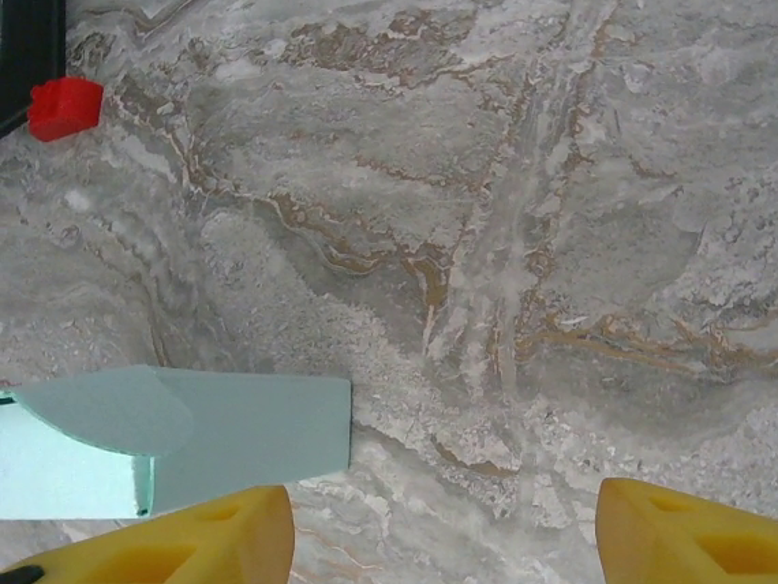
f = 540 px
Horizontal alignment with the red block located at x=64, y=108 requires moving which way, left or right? left
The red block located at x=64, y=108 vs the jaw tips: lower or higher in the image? higher
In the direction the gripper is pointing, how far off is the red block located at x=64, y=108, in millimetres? 330mm
